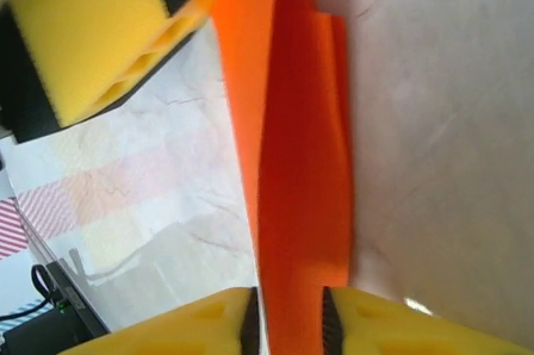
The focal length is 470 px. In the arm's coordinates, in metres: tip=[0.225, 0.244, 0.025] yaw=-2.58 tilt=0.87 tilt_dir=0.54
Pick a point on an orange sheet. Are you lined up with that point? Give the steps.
Orange sheet: pixel (284, 49)
Going straight down, the gripper lands at: (335, 280)
Offset right in the image ≈ -0.017 m
Offset up in the image ≈ 0.047 m
Image right, in the arm's axes = (cos(yaw), sin(yaw)) = (cos(-2.58), sin(-2.58)) = (-0.846, -0.533)
Image up, in the arm's axes = (-sin(yaw), cos(yaw)) = (0.533, -0.846)
Move = offset right * image right + offset up * image up = -0.017 * (-0.846, -0.533) + 0.047 * (0.533, -0.846) = (0.039, -0.031) m
Goal = tip + move = (0.225, 0.244) + (0.039, -0.031) = (0.264, 0.213) m
Length of the move = sqrt(0.039^2 + (-0.031)^2) = 0.050 m
Lined up (within 0.02 m)? 0.050 >= 0.02, so no
